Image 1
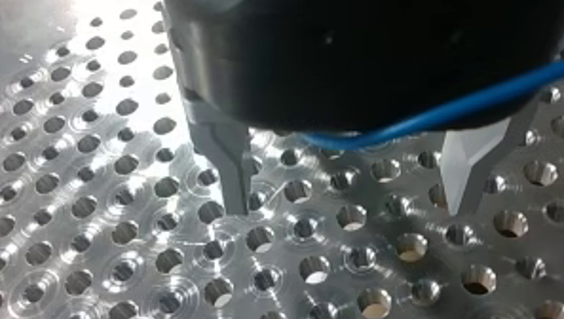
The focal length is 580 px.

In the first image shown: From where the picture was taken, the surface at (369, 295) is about 15.7 cm away.
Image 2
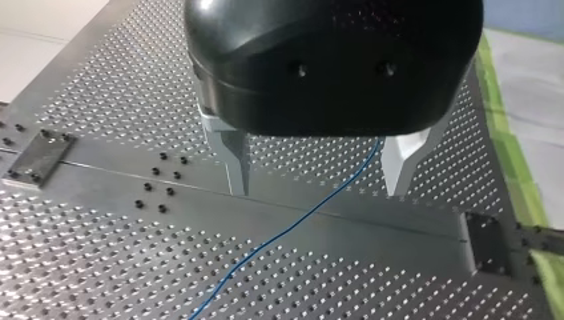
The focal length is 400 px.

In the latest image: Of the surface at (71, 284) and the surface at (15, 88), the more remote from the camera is the surface at (15, 88).
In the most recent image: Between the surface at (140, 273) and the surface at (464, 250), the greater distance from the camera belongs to the surface at (464, 250).
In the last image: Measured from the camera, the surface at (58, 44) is 186.5 cm away.
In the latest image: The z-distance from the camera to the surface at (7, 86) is 164.5 cm.
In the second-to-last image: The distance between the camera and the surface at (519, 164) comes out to 17.1 cm.
